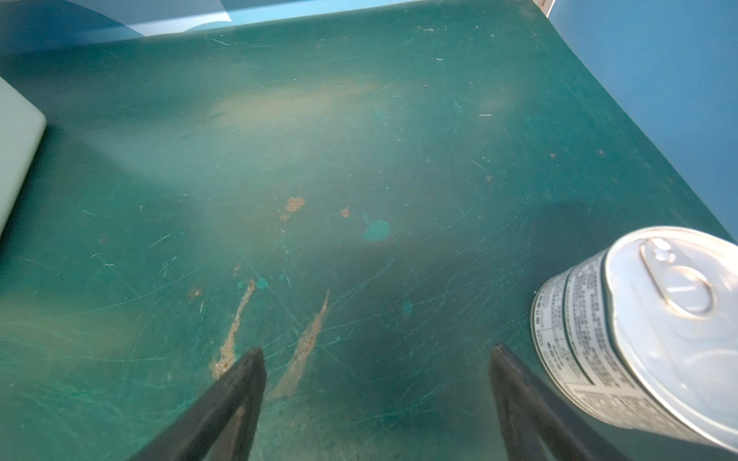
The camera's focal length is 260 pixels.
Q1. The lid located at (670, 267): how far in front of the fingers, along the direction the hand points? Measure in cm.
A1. Roughly 2.5 cm.

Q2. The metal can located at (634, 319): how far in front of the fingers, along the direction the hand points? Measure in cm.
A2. Roughly 1.0 cm.

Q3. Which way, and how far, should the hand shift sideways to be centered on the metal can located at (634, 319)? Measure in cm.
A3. From here, 10.4 cm right.

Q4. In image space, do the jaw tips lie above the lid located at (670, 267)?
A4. No.

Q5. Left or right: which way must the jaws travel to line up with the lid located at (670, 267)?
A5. Going by the photo, right.

